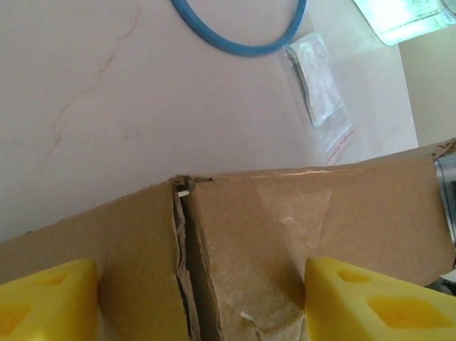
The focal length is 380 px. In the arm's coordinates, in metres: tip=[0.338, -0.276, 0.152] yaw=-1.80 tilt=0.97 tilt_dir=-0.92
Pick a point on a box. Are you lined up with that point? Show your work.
Box: pixel (199, 255)
Where the gripper would land, going straight down: (201, 278)
Error right in the picture: about -0.012 m
Error up in the picture: about 0.006 m
Picture right, in the arm's axes = (cos(yaw), sin(yaw)) = (cos(-1.80), sin(-1.80)) = (-0.227, -0.974)
Picture up, in the arm's axes = (-sin(yaw), cos(yaw)) = (0.974, -0.227)
Move = error right * picture right + error up * picture up = -0.012 * (-0.227, -0.974) + 0.006 * (0.974, -0.227) = (0.009, 0.010) m
Target = tip + move = (0.338, -0.276) + (0.009, 0.010) = (0.347, -0.266) m
Length of the move = sqrt(0.009^2 + 0.010^2) = 0.013 m
Lined up (within 0.02 m)? 0.013 < 0.02, so yes
